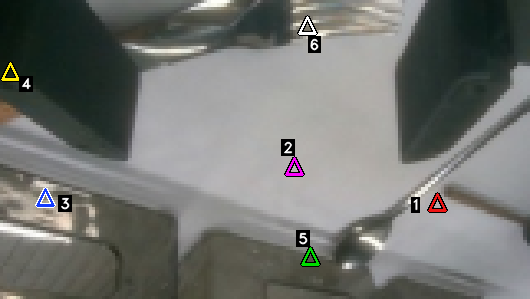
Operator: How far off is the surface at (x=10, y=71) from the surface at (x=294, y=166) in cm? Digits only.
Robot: 18
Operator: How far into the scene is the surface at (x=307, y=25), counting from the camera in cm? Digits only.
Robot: 17
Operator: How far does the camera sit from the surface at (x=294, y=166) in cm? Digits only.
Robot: 23
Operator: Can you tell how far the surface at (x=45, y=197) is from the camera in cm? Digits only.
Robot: 20
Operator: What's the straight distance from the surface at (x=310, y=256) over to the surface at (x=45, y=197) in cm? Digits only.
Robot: 17
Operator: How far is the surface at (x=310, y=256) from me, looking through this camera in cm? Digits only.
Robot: 29
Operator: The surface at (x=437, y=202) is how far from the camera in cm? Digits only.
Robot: 28
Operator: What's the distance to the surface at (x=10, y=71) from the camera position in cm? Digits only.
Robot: 7
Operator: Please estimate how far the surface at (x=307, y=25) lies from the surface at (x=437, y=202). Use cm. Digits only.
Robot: 17
